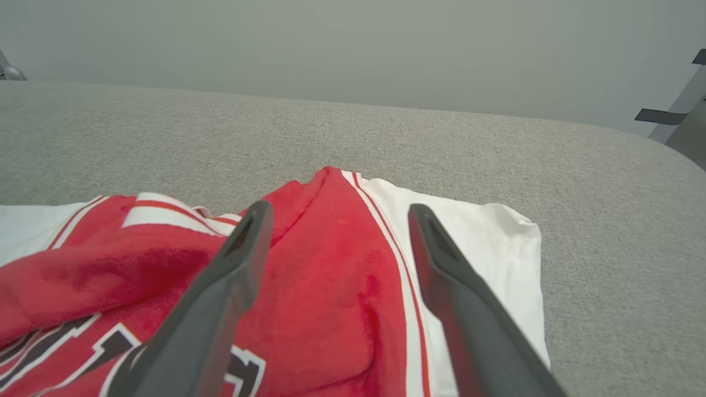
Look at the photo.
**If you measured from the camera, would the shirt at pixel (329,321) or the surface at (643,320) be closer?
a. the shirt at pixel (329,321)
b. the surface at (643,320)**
a

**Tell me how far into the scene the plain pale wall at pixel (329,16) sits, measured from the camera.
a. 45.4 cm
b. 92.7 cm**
a

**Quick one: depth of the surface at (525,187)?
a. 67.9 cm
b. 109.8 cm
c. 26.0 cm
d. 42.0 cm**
c

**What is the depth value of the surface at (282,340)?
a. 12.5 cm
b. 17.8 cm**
a

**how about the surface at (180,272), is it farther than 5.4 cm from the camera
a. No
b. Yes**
b

